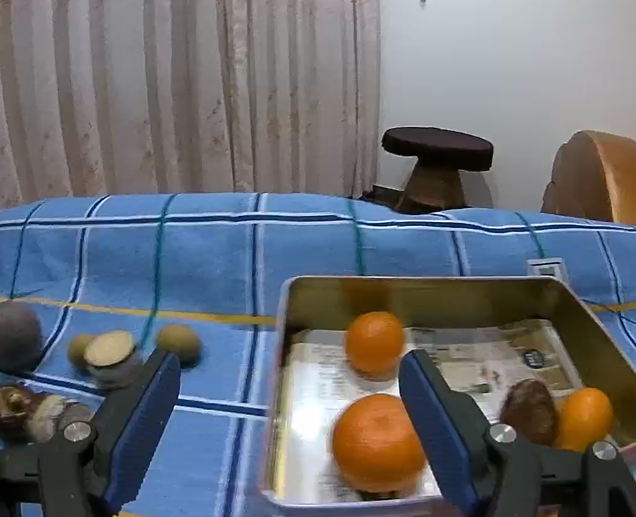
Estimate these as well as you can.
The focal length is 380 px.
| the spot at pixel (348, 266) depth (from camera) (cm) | 27.6 |
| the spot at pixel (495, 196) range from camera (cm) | 229.7 |
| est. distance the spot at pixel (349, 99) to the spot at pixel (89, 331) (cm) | 205.7 |
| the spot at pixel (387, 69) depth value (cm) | 224.2 |
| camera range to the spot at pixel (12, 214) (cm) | 30.4 |
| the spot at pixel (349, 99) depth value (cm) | 203.3 |
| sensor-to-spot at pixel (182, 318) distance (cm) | 26.5 |
